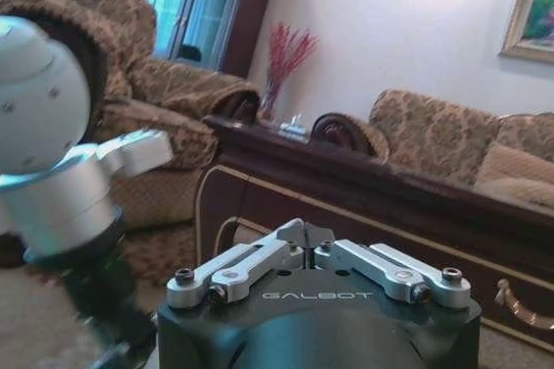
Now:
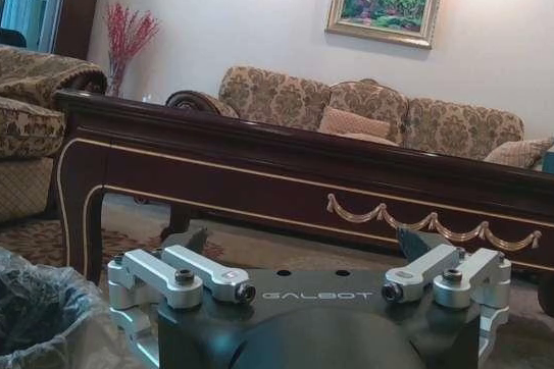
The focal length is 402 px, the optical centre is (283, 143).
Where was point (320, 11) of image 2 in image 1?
[496, 32]
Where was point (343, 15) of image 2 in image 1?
[524, 37]
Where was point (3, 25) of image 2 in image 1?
[185, 42]
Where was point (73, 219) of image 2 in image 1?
[206, 245]
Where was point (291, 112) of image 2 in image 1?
[448, 144]
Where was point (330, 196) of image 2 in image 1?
[501, 282]
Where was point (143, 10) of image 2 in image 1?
[303, 29]
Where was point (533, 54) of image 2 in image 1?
out of view
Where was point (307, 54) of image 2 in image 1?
[474, 80]
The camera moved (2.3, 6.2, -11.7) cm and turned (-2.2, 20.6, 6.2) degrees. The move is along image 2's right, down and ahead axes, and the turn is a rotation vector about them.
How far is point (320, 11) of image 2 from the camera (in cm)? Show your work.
Same point in image 1: (496, 32)
Lens distortion: small
With the camera's turn undone = (496, 32) rotated by (2.2, -20.6, -6.2) degrees = (324, 15)
Shift in x = 324 - 320 = 4 px, too small to triangulate
Estimated depth ≈ 303.9 cm
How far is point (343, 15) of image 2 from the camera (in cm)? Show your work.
Same point in image 1: (524, 37)
Lens distortion: small
With the camera's turn undone = (524, 37) rotated by (2.2, -20.6, -6.2) degrees = (347, 19)
Shift in x = 347 - 343 = 4 px, too small to triangulate
Estimated depth ≈ 302.3 cm
